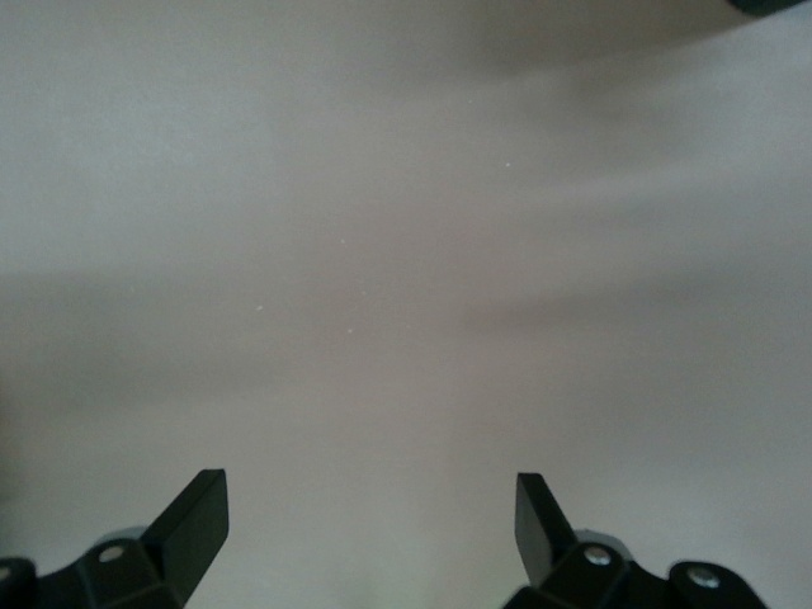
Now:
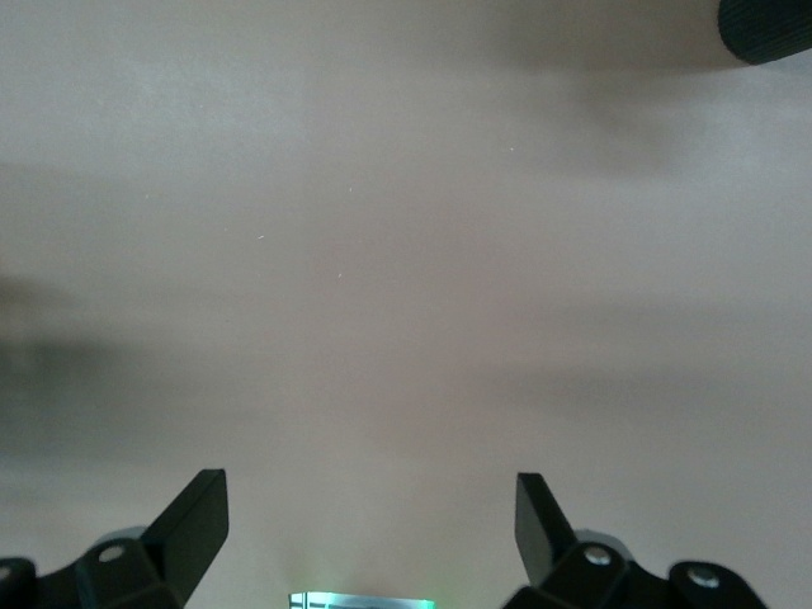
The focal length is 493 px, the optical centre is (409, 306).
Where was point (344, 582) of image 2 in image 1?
out of view
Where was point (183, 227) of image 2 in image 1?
[173, 310]
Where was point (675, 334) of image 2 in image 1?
[716, 323]
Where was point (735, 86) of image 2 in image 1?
[746, 45]
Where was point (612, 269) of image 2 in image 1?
[637, 269]
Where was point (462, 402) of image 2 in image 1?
[500, 433]
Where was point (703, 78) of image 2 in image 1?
[708, 42]
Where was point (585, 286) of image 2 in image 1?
[611, 292]
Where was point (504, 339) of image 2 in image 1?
[533, 362]
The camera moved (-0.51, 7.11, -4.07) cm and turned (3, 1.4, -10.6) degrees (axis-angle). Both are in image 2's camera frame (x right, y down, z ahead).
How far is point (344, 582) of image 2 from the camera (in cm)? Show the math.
Same point in image 1: out of view, so can't triangulate
Estimated depth ≈ 64.8 cm
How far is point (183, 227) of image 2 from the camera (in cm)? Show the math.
Same point in image 1: (173, 310)
Lens distortion: small
With the camera's turn undone = (173, 310) rotated by (-3, -1.4, 10.6) degrees = (159, 291)
Parallax in y = 291 − 227 = 64 px
Pixels from centre = 291 − 306 = -15 px
Depth = (focal length × move down − pixels from centre × move ahead) ÷ parallax = (493 × 7.11 − (-15) × (-4.07)) ÷ 64 = (3505.23 − 61.05) ÷ 64 = 3444.18 ÷ 64 = 53.8 cm
